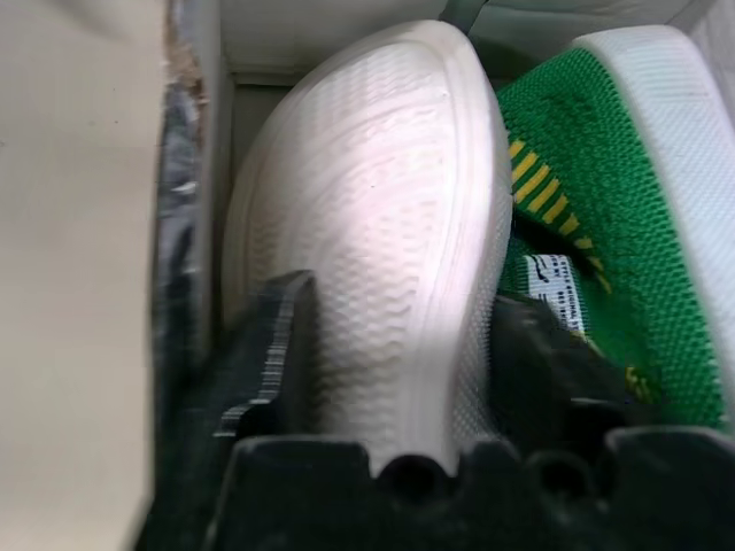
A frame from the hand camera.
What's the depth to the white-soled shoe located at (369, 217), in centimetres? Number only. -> 9.7
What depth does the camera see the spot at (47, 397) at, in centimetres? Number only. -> 11.1
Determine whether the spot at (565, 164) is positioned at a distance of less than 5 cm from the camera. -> No
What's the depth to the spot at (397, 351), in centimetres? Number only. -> 8.5
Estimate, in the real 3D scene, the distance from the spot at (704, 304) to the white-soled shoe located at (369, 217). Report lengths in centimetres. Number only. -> 6.4
